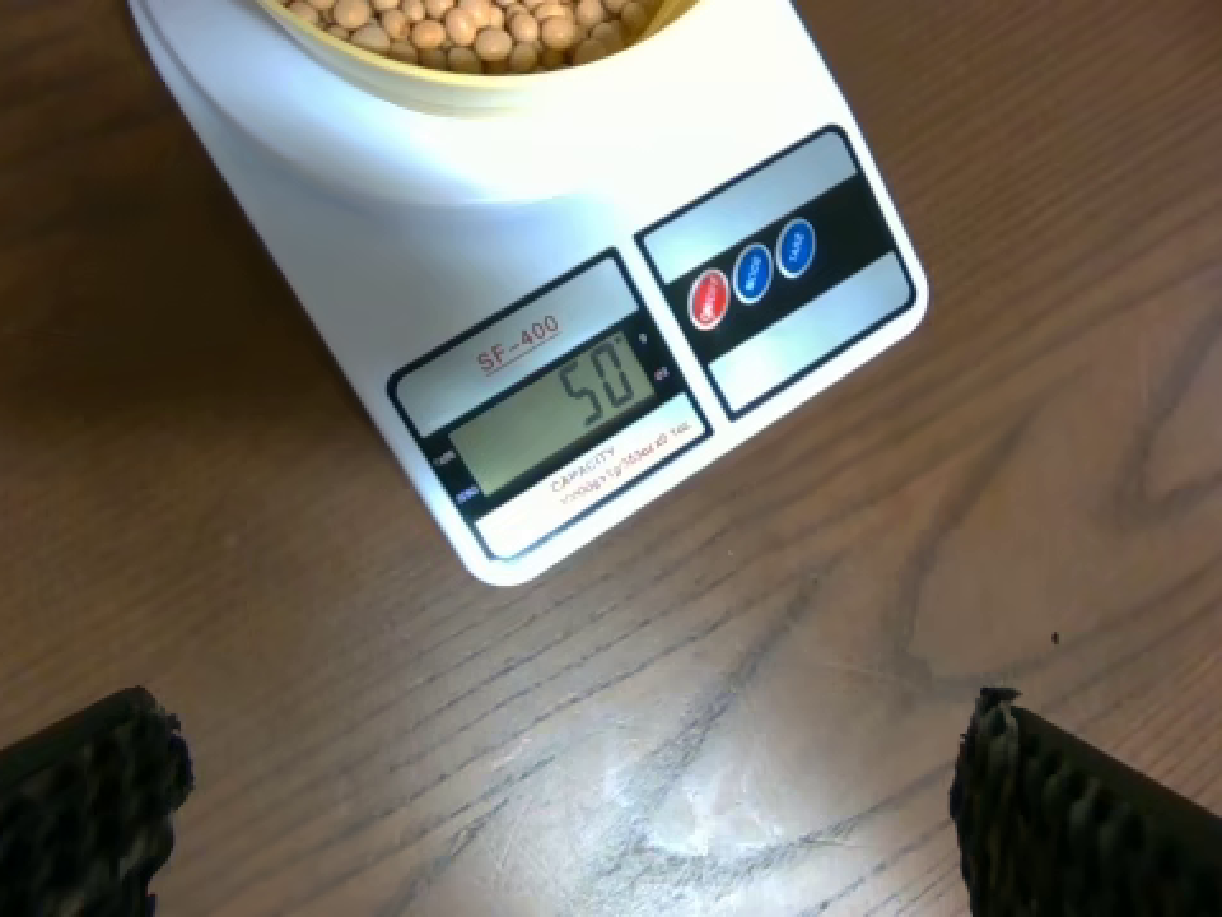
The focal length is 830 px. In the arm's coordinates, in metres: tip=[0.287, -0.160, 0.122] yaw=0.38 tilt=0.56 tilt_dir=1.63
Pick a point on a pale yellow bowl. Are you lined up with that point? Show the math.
Pale yellow bowl: pixel (434, 90)
Spot straight below the gripper: (481, 617)
Offset right in the picture ≈ -0.018 m
Offset up in the picture ≈ 0.107 m
Picture right, in the arm's axes = (cos(yaw), sin(yaw)) = (cos(0.38), sin(0.38)) = (0.929, 0.371)
Picture up, in the arm's axes = (-sin(yaw), cos(yaw)) = (-0.371, 0.929)
Move = offset right · picture right + offset up · picture up = -0.018 · (0.929, 0.371) + 0.107 · (-0.371, 0.929) = (-0.056, 0.093) m
Goal = tip + move = (0.287, -0.160) + (-0.056, 0.093) = (0.231, -0.067) m
Distance to move = √((-0.056)² + 0.093²) = 0.109 m
Lined up (within 0.02 m)? 0.109 ≥ 0.02, so no
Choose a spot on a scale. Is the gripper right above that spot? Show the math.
Scale: pixel (599, 276)
Spot straight below the gripper: (481, 617)
Offset right in the picture ≈ 0.025 m
Offset up in the picture ≈ 0.088 m
Picture right, in the arm's axes = (cos(yaw), sin(yaw)) = (cos(0.38), sin(0.38)) = (0.929, 0.371)
Picture up, in the arm's axes = (-sin(yaw), cos(yaw)) = (-0.371, 0.929)
Move = offset right · picture right + offset up · picture up = 0.025 · (0.929, 0.371) + 0.088 · (-0.371, 0.929) = (-0.009, 0.091) m
Goal = tip + move = (0.287, -0.160) + (-0.009, 0.091) = (0.278, -0.069) m
Distance to move = √((-0.009)² + 0.091²) = 0.091 m
Lined up (within 0.02 m)? 0.091 ≥ 0.02, so no
